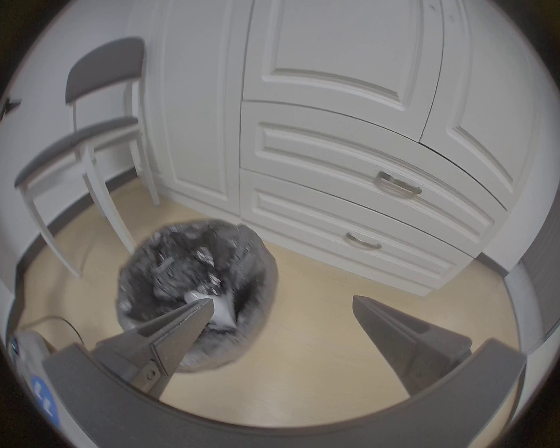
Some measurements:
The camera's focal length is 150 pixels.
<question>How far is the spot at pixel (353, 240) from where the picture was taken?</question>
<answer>15.8 inches.</answer>
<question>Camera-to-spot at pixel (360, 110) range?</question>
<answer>That's 9.0 inches.</answer>
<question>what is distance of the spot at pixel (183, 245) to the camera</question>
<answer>I'd say 9.4 inches.</answer>
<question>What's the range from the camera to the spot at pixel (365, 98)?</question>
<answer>Roughly 8.3 inches.</answer>
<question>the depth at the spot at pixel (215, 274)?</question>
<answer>That's 11.6 inches.</answer>
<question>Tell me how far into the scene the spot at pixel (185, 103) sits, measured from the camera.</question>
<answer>13.2 inches or so.</answer>
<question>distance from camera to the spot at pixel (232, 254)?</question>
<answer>It's about 10.3 inches away.</answer>
